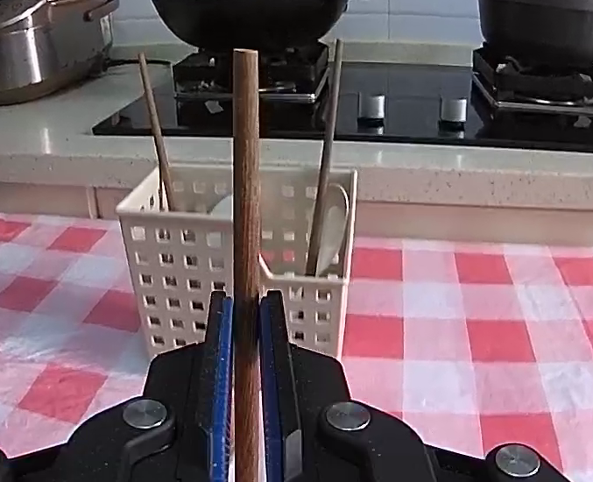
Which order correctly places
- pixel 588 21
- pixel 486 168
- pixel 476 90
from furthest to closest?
pixel 476 90
pixel 588 21
pixel 486 168

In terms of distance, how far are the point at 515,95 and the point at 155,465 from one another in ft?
2.43

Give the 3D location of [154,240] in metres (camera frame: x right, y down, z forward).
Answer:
(-0.090, 0.001, 0.337)

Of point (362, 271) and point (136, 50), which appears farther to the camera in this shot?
point (136, 50)

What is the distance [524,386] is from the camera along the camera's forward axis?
0.38 metres

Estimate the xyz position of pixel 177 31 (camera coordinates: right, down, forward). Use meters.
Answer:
(-0.176, -0.313, 0.753)

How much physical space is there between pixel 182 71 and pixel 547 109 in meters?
0.53

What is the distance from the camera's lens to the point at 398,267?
542 millimetres

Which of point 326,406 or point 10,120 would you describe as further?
point 10,120

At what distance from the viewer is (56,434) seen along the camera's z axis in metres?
0.34

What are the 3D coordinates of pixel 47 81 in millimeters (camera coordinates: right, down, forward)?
(-423, -268, 825)

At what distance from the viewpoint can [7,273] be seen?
0.53 m

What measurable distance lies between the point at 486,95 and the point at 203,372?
758 mm

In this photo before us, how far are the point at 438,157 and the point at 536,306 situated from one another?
0.19 metres

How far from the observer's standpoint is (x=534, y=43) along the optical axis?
0.66 meters

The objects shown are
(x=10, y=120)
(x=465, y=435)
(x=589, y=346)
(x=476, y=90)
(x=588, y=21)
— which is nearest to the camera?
(x=465, y=435)

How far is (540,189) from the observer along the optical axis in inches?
20.44

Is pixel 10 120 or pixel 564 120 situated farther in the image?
pixel 10 120

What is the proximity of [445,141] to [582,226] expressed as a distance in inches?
7.32

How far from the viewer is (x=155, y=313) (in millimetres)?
368

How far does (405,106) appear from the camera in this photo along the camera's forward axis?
0.71 m

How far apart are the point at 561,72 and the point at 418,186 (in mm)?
354

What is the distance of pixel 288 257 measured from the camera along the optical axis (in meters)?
0.41
